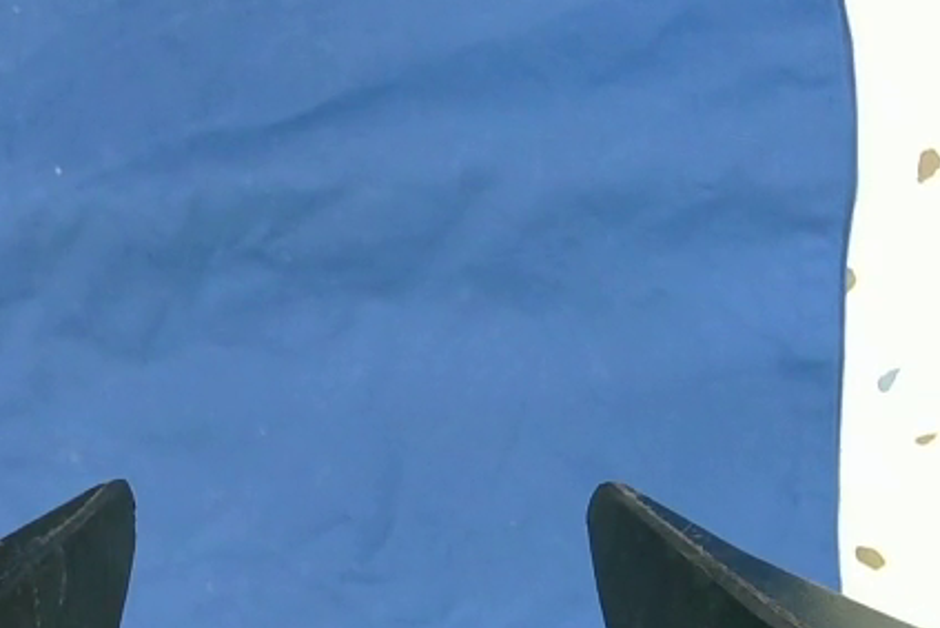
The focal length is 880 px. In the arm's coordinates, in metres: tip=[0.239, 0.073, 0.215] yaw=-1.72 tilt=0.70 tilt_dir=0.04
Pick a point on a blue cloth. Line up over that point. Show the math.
Blue cloth: pixel (366, 203)
Spot straight below the gripper: (446, 345)
Gap right in the image: about -0.030 m
Gap up in the image: about 0.054 m
Image right, in the arm's axes = (cos(yaw), sin(yaw)) = (cos(-1.72), sin(-1.72)) = (-0.149, -0.989)
Image up, in the arm's axes = (-sin(yaw), cos(yaw)) = (0.989, -0.149)
Move = gap right * image right + gap up * image up = -0.030 * (-0.149, -0.989) + 0.054 * (0.989, -0.149) = (0.058, 0.022) m
Goal = tip + move = (0.239, 0.073) + (0.058, 0.022) = (0.297, 0.095) m
Distance to move = sqrt(0.058^2 + 0.022^2) = 0.062 m
Lined up to begin with (within 0.02 m)? 0.062 >= 0.02, so no
